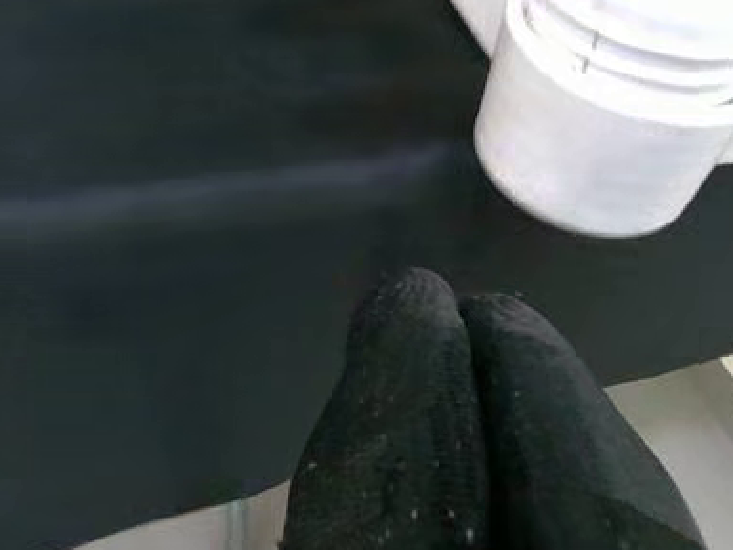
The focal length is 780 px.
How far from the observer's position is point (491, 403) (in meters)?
0.074

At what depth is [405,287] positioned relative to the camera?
87 mm

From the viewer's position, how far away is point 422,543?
0.194 feet

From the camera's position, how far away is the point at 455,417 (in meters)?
0.067

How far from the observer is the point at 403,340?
76mm

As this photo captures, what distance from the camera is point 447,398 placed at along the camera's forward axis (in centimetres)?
6.9

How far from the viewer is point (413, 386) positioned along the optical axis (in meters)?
0.069

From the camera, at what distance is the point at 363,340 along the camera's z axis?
0.080 metres
